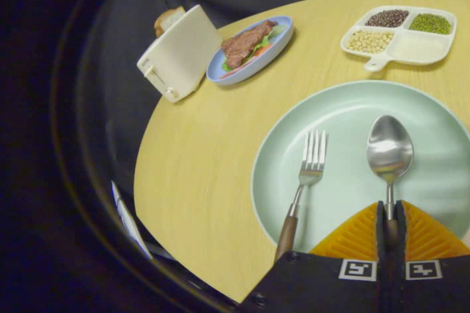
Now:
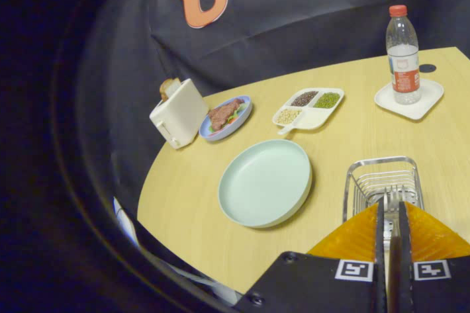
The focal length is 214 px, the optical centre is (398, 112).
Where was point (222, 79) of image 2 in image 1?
[243, 5]
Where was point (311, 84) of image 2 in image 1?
[387, 3]
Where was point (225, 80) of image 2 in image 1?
[248, 5]
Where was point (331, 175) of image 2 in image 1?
out of view
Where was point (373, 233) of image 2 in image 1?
on the gripper
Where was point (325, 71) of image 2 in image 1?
out of view
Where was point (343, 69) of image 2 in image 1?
out of view
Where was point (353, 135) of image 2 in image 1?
out of view
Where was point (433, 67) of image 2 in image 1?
out of view
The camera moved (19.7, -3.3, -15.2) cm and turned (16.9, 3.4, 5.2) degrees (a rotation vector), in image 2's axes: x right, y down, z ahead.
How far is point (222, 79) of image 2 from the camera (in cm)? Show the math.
In image 1: (243, 5)
Lens distortion: too large to triangulate
Estimated depth ≈ 73.7 cm
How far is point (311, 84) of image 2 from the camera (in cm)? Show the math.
In image 1: (387, 3)
Lens distortion: too large to triangulate
Estimated depth ≈ 61.0 cm
